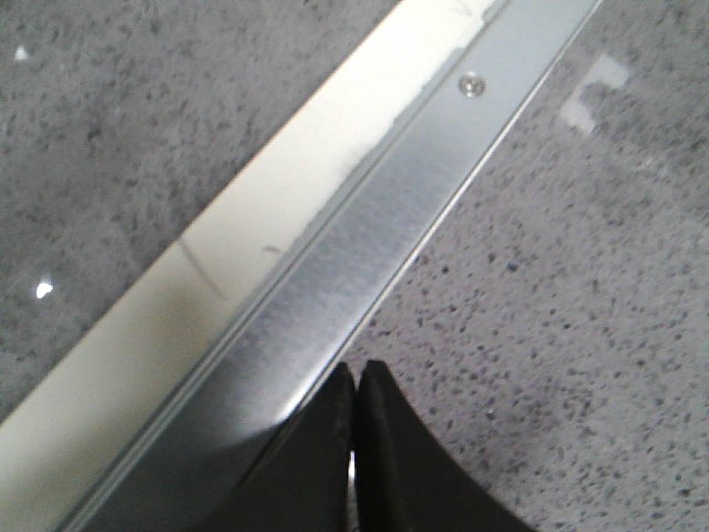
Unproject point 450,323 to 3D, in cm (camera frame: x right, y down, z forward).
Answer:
(2.9, 2.4, 16.6)

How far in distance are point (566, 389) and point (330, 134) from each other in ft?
0.34

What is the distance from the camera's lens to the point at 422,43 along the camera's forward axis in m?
0.16

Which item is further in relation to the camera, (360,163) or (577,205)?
(577,205)

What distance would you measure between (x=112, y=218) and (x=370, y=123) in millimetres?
76

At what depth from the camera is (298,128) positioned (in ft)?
0.48

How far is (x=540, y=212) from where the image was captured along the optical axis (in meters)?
0.18

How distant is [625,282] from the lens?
0.602 feet

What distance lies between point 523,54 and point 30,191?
0.14m

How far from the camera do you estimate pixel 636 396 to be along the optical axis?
17.2 centimetres

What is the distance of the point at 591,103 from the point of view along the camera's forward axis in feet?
0.66

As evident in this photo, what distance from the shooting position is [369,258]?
125mm

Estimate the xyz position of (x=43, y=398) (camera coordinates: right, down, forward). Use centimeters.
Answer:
(-6.6, 3.3, 11.8)

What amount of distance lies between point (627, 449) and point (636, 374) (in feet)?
0.08

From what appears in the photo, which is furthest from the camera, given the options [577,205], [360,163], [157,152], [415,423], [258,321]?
[577,205]

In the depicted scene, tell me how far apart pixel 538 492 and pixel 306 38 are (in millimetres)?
157

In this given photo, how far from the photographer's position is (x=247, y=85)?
6.81 inches

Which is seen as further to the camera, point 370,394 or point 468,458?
point 468,458

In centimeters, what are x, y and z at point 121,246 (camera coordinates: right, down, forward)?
(-6.4, 0.1, 15.1)

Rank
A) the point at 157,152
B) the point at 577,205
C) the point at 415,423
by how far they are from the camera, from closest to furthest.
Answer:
the point at 415,423 → the point at 157,152 → the point at 577,205

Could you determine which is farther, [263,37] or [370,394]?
[263,37]

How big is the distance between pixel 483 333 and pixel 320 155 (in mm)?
74

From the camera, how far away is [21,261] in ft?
0.48
